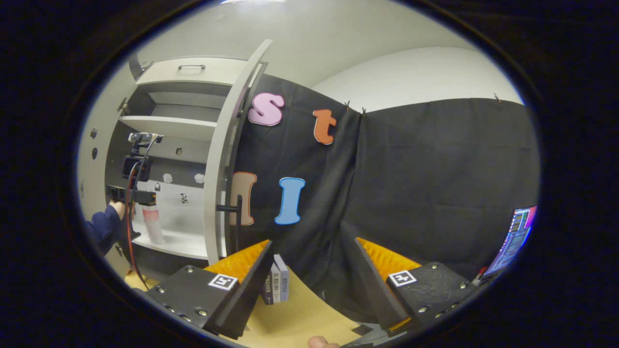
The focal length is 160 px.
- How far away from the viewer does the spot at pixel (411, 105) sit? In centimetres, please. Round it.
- about 84 centimetres
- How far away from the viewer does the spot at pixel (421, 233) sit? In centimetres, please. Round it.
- about 66 centimetres
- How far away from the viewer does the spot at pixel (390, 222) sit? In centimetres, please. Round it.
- about 82 centimetres
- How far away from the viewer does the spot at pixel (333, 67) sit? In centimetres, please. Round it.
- about 162 centimetres
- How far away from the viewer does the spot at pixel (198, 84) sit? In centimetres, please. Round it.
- about 33 centimetres
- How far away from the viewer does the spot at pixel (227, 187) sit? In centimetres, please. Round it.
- about 38 centimetres
